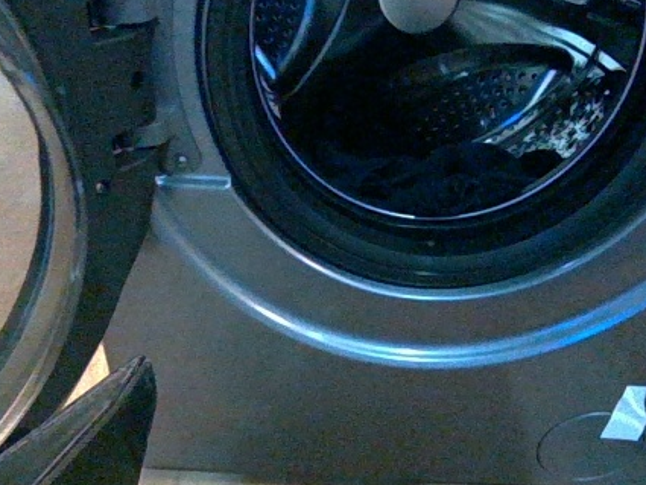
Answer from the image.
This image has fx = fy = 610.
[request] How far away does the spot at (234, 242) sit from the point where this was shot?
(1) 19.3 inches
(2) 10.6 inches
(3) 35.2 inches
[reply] 1
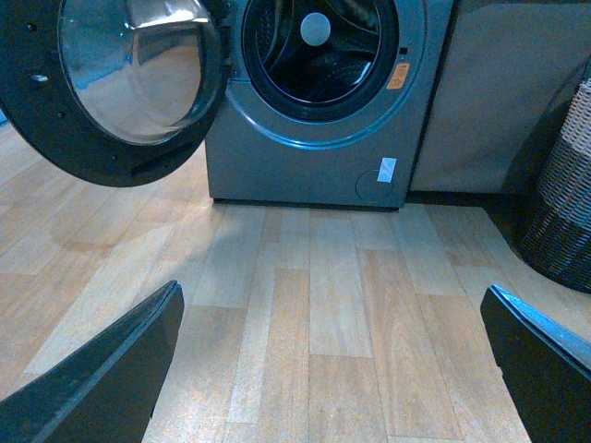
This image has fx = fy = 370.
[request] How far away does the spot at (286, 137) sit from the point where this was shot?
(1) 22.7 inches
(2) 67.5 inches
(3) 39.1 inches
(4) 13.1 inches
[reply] 3
